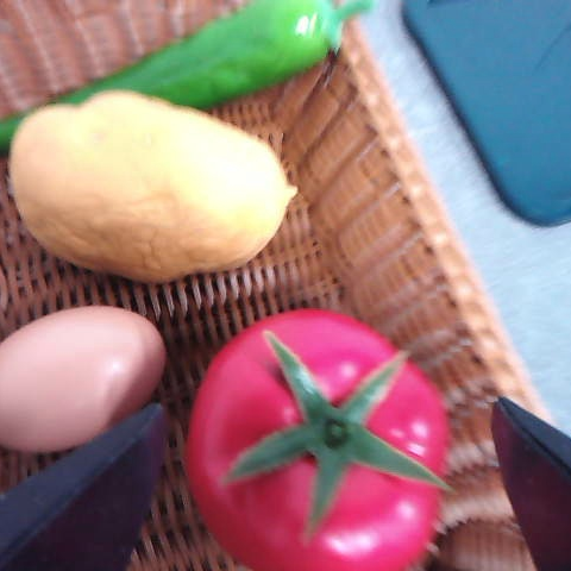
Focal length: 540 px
Comparing closeness to the camera, which of these claims is accurate: the green pepper at (211,61) is nearer or the red tomato at (319,440) is nearer?
1: the red tomato is nearer 2: the green pepper is nearer
1
Measuring each object's horizontal distance from the right edge of the image, which is closer, the pale egg at (62,376) or the green pepper at (211,61)?
1: the green pepper 2: the pale egg
1
If a sonar at the camera pinged, whose echo would come back first, the red tomato at (319,440) or the green pepper at (211,61)?
1: the red tomato 2: the green pepper
1
Scanning this image left to right, as in English, would you reach the brown wicker basket at (399,226) after or before the centre?
1: after 2: before
1
To slide the green pepper at (211,61) until it touches the red tomato at (319,440), which way, left or right, must the green pepper at (211,61) be pushed as seen in the image?
1: left 2: right
2
If we cropped this photo down to only its left half, would the pale egg at (62,376) still be in it?
1: no 2: yes
2
